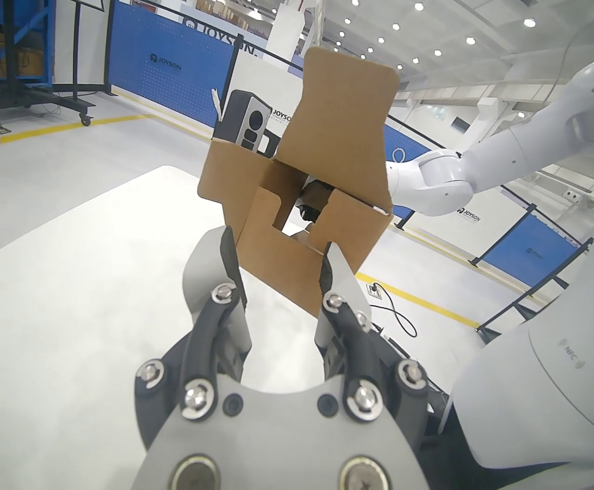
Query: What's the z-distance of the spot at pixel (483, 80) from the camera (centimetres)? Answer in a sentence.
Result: From the lens, the spot at pixel (483, 80) is about 409.9 cm away.
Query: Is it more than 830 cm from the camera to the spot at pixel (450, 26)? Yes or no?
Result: no
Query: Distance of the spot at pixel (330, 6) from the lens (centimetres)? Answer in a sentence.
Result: Relative to the camera, the spot at pixel (330, 6) sits at a depth of 431.3 cm.
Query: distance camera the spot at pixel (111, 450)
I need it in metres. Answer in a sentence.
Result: The camera is separated from the spot at pixel (111, 450) by 0.187 m.
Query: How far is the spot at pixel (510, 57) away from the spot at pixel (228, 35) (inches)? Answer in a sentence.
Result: The vector from the spot at pixel (510, 57) to the spot at pixel (228, 35) has a length of 199.4 in.
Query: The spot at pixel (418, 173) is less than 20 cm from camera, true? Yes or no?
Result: no
